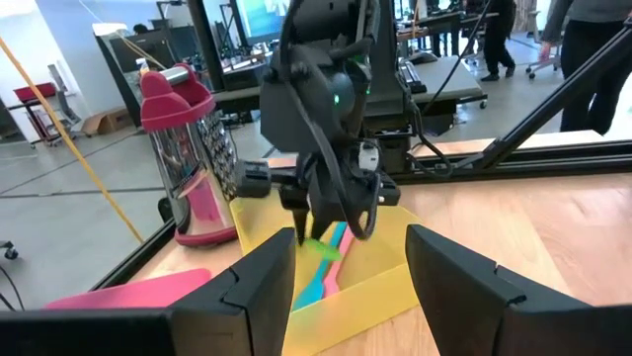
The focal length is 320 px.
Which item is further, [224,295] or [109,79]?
[109,79]

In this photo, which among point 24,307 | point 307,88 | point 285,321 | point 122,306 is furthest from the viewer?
point 24,307

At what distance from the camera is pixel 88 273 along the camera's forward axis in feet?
6.613

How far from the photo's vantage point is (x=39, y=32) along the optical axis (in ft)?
16.031

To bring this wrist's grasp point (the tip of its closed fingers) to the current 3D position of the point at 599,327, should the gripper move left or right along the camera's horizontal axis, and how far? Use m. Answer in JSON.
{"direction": "right", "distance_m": 0.026}

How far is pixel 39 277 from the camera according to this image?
82.19 inches

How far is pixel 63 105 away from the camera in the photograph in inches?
210.03

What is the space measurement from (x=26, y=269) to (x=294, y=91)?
114.98 inches

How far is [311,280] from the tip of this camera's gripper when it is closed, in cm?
27.9

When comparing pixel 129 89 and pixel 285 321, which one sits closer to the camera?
pixel 285 321

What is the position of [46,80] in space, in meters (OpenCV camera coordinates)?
(-4.450, -1.644, 5.175)

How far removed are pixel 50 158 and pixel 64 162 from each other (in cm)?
49.7

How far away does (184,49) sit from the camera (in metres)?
4.431

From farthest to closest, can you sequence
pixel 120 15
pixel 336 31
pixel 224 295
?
pixel 120 15
pixel 336 31
pixel 224 295

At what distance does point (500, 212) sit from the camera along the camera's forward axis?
42.9cm

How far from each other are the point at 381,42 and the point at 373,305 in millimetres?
360

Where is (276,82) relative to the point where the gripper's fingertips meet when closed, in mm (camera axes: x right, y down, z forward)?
(-40, -89, 117)

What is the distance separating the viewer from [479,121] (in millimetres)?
2920

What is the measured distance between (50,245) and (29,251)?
146 mm

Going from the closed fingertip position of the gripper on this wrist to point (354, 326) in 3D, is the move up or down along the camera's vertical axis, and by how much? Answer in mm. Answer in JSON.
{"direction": "down", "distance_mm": 118}

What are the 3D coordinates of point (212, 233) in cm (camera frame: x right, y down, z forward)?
(-15.9, 7.9, 47.9)

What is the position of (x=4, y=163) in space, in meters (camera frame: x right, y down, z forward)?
(-5.180, -0.288, 5.220)

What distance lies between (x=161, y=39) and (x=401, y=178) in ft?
14.970

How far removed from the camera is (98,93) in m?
5.262

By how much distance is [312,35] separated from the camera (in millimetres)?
274

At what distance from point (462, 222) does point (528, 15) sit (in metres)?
4.893
